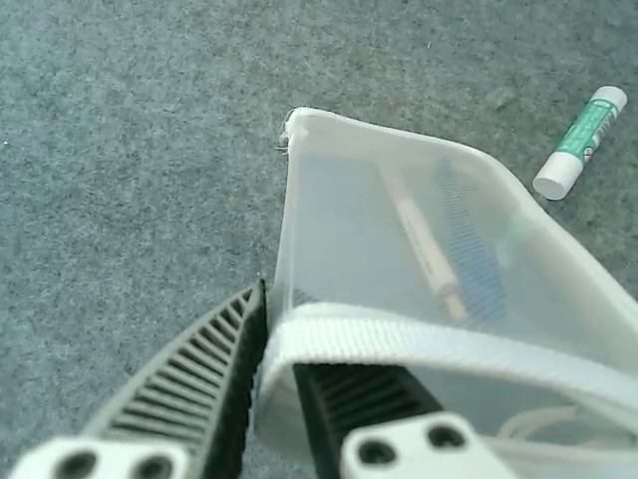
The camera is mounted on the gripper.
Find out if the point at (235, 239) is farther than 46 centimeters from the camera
Nope.

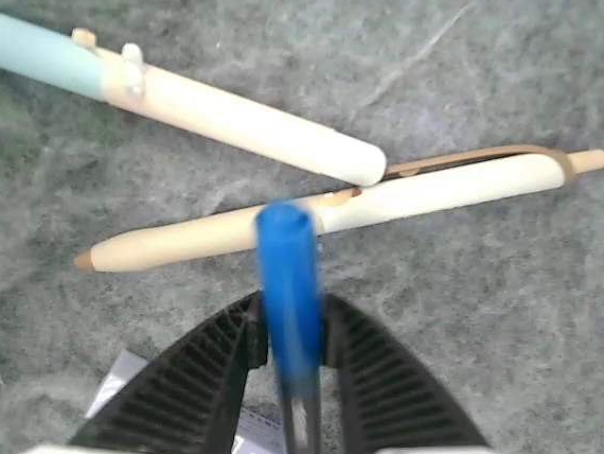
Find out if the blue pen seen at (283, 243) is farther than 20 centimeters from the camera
Nope.

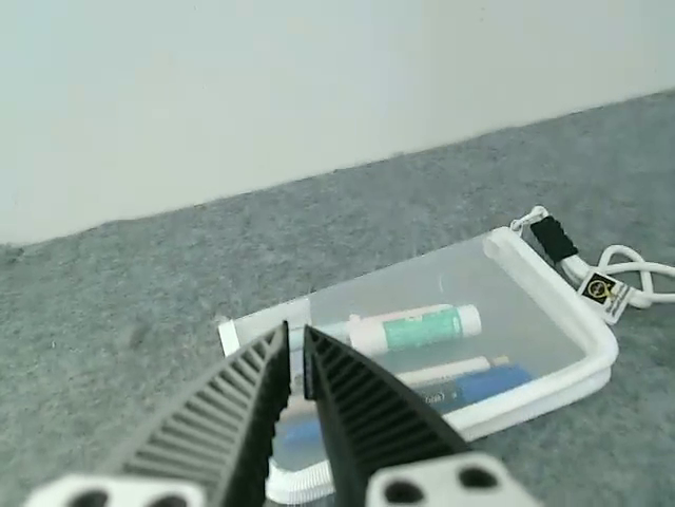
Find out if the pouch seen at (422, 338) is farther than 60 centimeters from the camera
Nope.

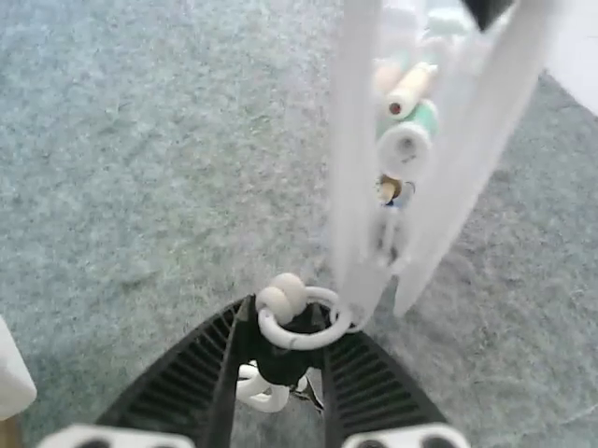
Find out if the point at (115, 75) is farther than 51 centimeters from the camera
Nope.

